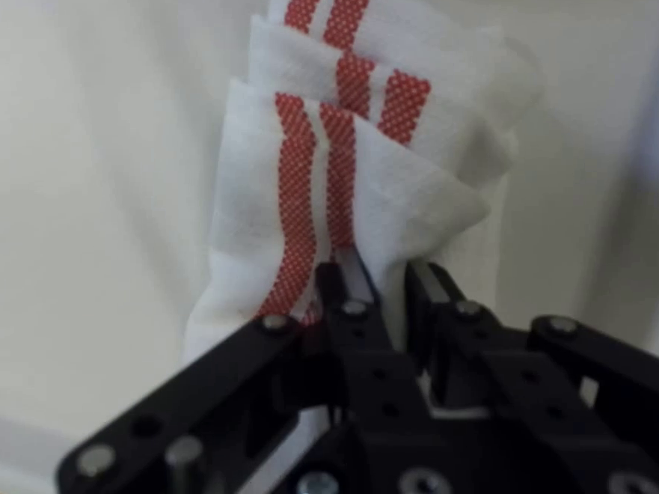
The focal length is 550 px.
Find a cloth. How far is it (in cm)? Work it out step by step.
Location: (243, 194)
Endpoints: (220, 145), (458, 233)
Apparent size = sqrt((458 - 220)**2 + (233 - 145)**2) = 254 px
Actual size ~ 7.3 cm
Distance from the camera = focal length * actual size / apparent size = 550 * 7.3 / 254 = 15.8 cm
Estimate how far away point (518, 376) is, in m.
0.099
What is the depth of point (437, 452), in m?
0.077
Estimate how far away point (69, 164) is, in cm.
21.1
